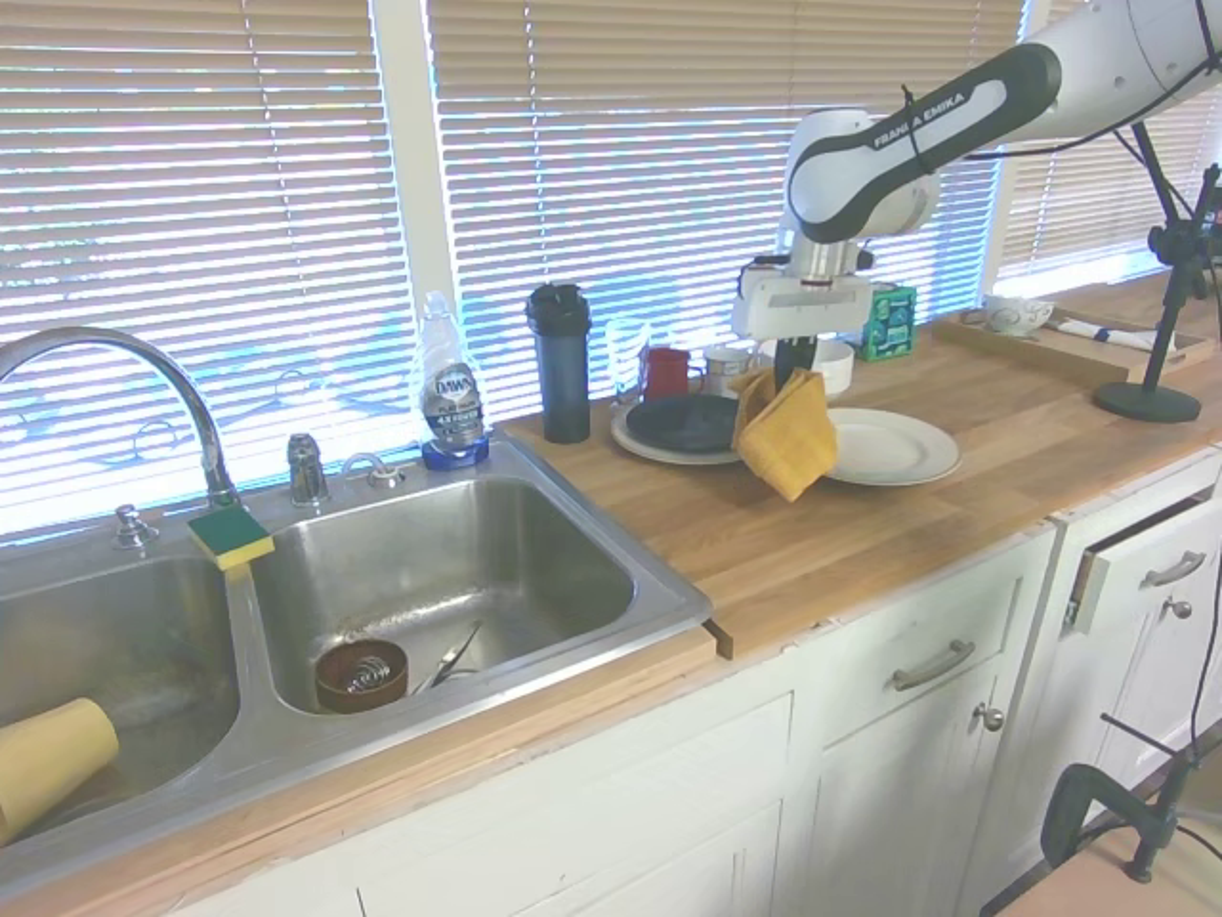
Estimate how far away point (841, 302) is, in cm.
94.0
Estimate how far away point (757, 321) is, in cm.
88.8
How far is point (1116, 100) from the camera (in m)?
0.602
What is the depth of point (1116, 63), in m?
0.586
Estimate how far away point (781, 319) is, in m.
0.905
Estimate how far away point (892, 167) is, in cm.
69.1
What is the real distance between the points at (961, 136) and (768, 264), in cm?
26.7
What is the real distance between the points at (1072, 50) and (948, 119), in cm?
9.6
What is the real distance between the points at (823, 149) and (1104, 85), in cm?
22.9
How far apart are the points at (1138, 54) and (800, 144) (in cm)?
33.1
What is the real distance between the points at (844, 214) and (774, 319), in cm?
18.5
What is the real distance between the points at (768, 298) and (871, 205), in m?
0.183
